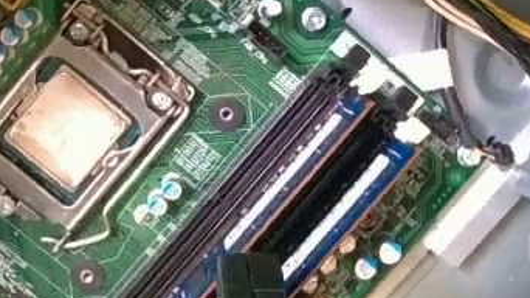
Width of the processor socket located at x=98, y=104 greater than 3 inches? Answer: no
Quick one: depth of the processor socket located at x=98, y=104, in inches? A rough figure will do. Just the number. Answer: 8
